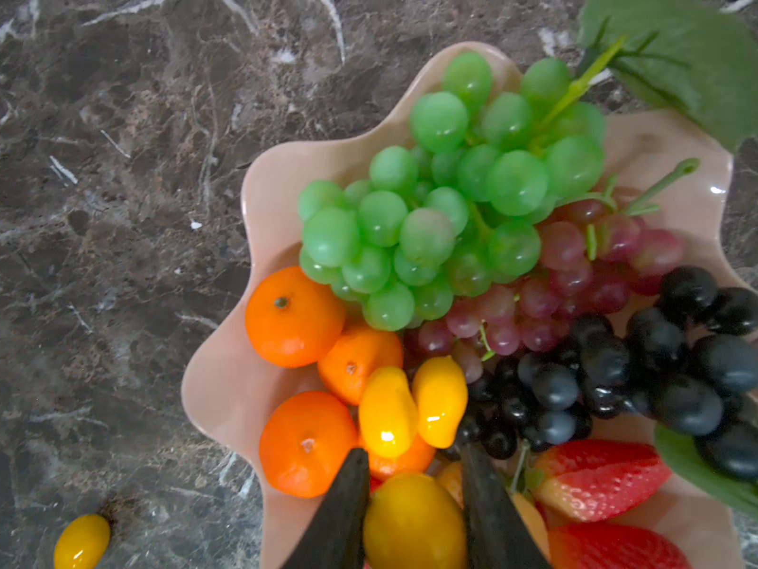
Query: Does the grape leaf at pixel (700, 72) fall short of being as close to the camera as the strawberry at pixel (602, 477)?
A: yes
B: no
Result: B
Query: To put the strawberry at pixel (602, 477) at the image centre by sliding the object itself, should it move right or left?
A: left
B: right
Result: A
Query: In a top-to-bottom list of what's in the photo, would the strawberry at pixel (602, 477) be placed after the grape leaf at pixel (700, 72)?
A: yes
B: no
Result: A
